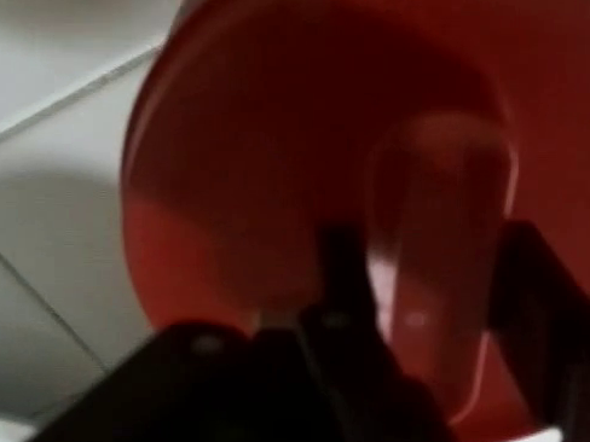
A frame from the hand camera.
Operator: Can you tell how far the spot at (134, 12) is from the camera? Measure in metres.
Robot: 0.27 m
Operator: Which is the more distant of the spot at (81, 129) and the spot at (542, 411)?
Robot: The spot at (81, 129)
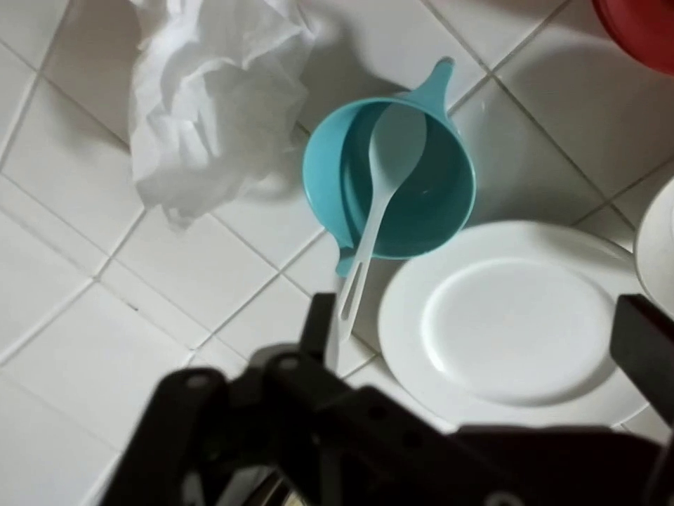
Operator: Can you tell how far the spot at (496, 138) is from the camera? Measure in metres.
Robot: 0.31 m
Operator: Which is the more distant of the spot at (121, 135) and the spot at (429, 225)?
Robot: The spot at (121, 135)
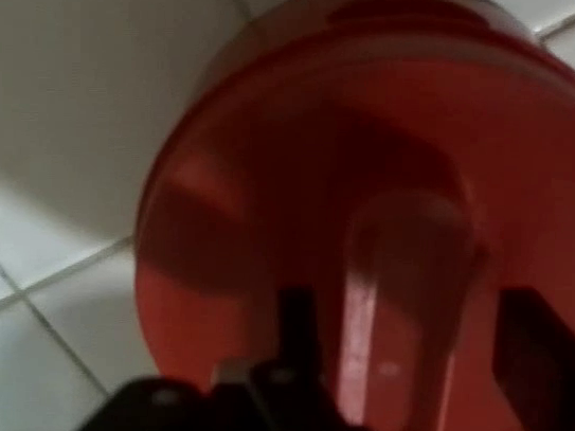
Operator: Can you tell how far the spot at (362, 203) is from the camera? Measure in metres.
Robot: 0.15 m
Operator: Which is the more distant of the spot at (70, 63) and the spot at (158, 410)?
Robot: The spot at (70, 63)
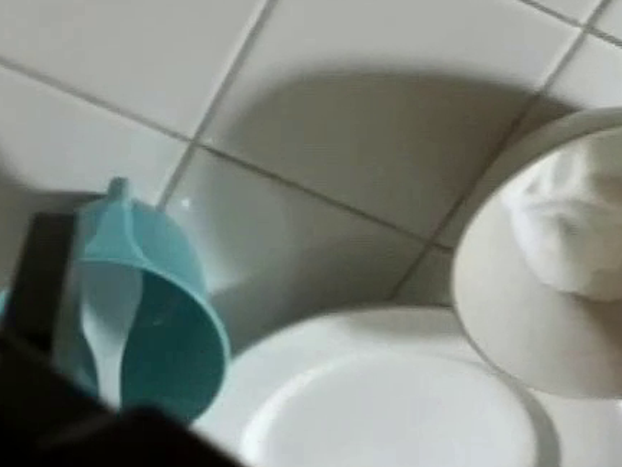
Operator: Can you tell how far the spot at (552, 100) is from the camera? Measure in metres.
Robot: 0.42 m
